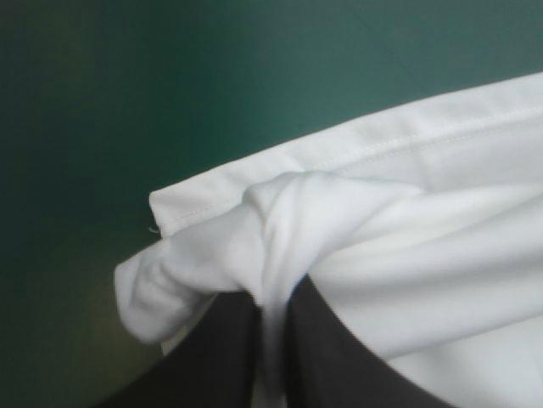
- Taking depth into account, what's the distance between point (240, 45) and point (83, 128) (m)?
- That's roughly 0.083 metres.
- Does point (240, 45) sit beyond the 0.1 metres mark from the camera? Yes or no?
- yes
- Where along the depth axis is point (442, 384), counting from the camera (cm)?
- Looks like 17.7 centimetres.
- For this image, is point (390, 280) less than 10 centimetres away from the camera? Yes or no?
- no
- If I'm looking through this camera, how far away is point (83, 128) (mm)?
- Roughly 197 millimetres from the viewpoint.
